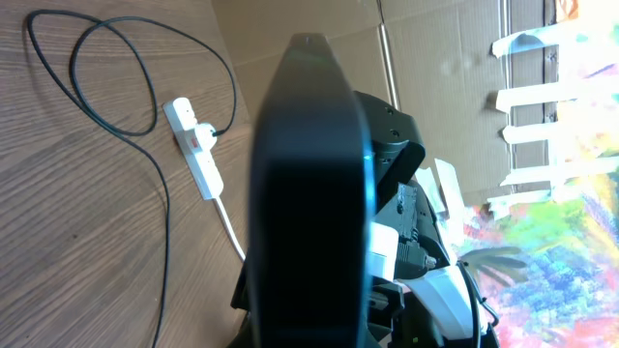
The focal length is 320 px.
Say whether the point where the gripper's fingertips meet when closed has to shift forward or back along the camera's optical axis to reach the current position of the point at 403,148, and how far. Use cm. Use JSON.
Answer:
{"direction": "forward", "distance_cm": 12.2}

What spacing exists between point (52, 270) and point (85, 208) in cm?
8.0

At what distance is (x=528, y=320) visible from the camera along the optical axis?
1.169 meters

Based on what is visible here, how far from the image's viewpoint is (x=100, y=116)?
0.435 m

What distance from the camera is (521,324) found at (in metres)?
1.181

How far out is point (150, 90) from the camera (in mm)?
550

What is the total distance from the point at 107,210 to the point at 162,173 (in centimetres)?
13.3

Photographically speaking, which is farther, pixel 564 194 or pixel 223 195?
pixel 564 194

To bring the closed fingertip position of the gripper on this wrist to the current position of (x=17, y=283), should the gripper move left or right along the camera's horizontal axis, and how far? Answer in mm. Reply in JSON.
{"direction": "left", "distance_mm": 285}

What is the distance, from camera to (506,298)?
1.142m

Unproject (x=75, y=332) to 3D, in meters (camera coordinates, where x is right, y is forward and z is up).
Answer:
(-0.262, 0.347, -0.176)

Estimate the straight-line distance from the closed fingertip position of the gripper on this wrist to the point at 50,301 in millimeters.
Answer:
375

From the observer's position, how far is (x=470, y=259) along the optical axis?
3.589ft

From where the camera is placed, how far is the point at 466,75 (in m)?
0.850

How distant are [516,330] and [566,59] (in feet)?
3.234

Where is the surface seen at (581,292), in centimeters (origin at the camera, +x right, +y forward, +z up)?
(94.6, 108.4, -41.1)

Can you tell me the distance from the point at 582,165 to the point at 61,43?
1.237 m

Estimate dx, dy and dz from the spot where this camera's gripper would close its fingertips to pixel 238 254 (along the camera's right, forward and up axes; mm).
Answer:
(-167, 636, -153)

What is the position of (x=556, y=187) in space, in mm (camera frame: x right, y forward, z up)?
(750, 946, -38)

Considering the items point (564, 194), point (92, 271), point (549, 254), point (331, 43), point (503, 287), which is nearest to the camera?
point (92, 271)

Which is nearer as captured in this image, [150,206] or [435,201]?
[150,206]

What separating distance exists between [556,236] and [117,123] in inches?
49.31

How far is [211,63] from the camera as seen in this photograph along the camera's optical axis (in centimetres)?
79.5

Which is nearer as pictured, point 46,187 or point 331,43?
point 46,187

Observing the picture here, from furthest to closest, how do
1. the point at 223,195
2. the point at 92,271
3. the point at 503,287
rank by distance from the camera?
the point at 503,287 > the point at 223,195 > the point at 92,271

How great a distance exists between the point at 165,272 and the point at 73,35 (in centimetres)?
36.4

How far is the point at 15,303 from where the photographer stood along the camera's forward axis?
11.84 inches
